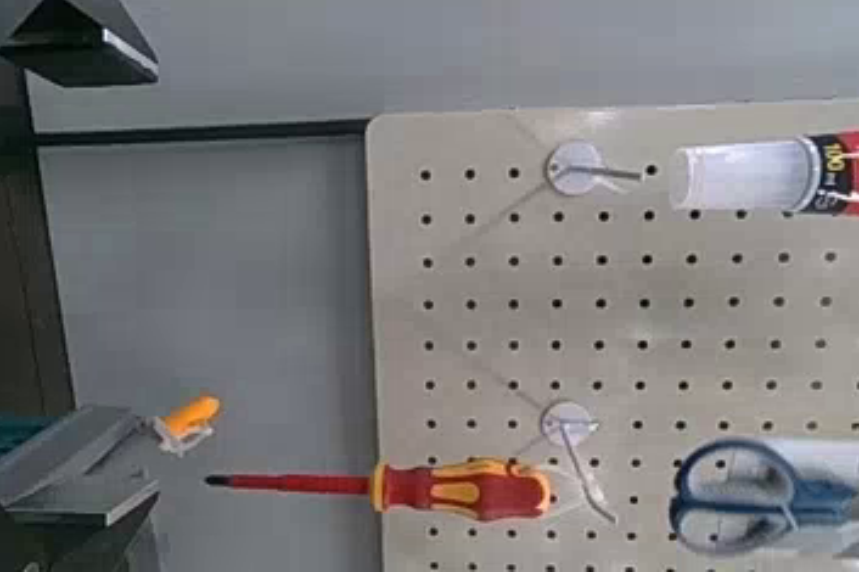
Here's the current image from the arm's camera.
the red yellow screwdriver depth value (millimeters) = 286
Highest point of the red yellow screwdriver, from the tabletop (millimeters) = 125
